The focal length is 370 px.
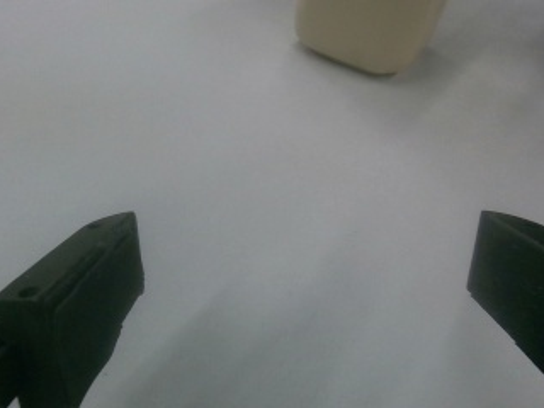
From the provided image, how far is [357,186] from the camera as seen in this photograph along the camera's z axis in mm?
175

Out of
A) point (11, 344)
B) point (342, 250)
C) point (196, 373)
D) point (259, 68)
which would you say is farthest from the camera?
point (259, 68)

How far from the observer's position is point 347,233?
0.514 ft

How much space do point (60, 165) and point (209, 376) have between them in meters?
0.120

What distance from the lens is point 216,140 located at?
18.8 centimetres

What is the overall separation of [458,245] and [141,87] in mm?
184

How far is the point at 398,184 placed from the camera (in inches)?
6.97

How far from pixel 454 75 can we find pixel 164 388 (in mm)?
247

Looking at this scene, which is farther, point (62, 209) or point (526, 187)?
point (526, 187)

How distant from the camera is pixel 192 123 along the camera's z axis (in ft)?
0.640

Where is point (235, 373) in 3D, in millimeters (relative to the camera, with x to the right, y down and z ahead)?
(-12, 55, 119)

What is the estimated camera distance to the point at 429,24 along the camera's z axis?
0.721 ft

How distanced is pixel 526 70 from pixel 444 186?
0.146 meters

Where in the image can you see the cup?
(371, 33)

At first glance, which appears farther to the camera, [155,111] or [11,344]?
[155,111]

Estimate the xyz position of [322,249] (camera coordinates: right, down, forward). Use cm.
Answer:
(2.0, 1.8, 15.1)

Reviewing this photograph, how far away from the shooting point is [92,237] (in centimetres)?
7.8

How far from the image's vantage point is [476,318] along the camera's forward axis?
136mm
